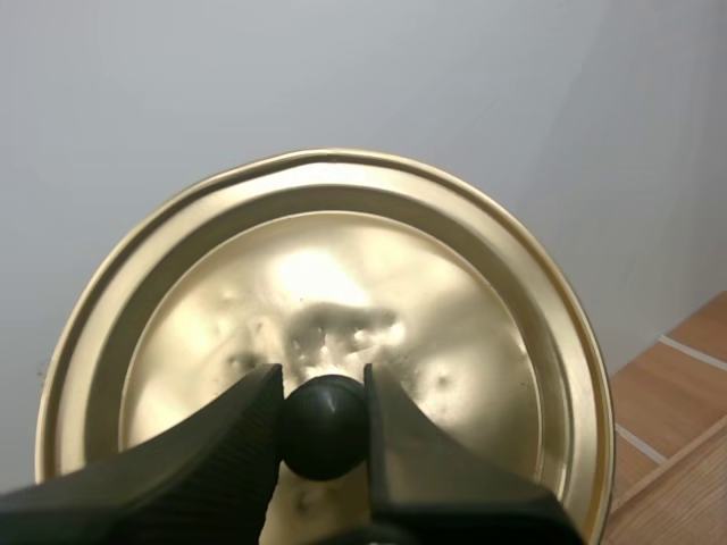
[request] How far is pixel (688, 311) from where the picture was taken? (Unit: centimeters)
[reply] approximately 66.8 centimetres
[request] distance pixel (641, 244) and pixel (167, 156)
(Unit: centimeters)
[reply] approximately 58.2 centimetres
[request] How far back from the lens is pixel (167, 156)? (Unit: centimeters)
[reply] approximately 36.3 centimetres
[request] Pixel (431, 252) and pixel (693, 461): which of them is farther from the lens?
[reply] pixel (693, 461)
